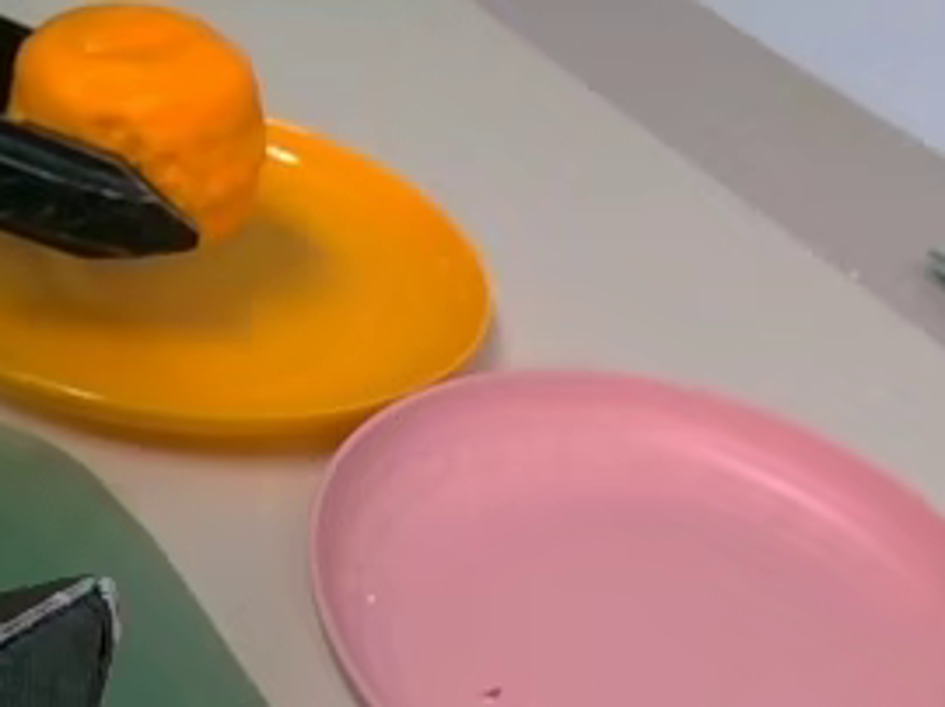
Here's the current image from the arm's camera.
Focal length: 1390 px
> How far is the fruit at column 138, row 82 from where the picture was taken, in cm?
I'd estimate 35.7 cm.
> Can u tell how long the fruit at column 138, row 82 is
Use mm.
I'd put the fruit at column 138, row 82 at 66 mm.
